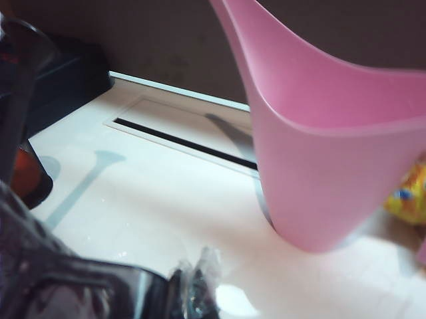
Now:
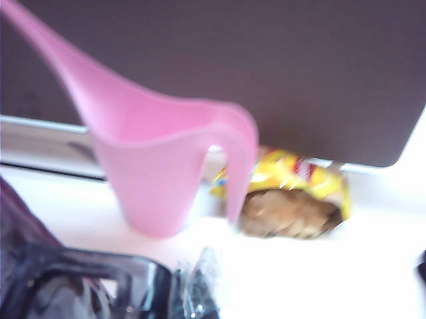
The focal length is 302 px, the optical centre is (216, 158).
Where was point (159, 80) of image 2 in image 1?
[325, 47]
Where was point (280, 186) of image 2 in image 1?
out of view
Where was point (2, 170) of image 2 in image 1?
[142, 135]
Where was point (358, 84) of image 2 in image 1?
out of view
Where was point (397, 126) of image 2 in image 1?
out of view
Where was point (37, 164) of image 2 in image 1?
[174, 133]
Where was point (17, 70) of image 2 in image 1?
[165, 32]
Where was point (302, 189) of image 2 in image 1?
out of view
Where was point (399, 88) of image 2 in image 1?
out of view
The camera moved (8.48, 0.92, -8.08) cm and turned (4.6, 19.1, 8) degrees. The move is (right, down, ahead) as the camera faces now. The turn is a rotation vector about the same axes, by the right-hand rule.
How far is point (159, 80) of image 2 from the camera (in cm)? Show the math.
In image 1: (325, 47)
Lens distortion: small
Corrected for the turn = (325, 47) rotated by (-4.6, -19.1, -8) degrees = (205, 73)
Disparity in x = 205 - 159 = 46 px
Pixels from centre = 205 - 216 = -11 px
Depth = (focal length × move right - pixels from centre × move ahead) / disparity = (302 × 8.48 - (-11) × (-8.08)) / 46 = (2560.96 - 88.88) / 46 = 2472.08 / 46 = 53.7 cm
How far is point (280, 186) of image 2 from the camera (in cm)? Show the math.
In image 1: out of view, so can't triangulate
Depth ≈ 46.1 cm
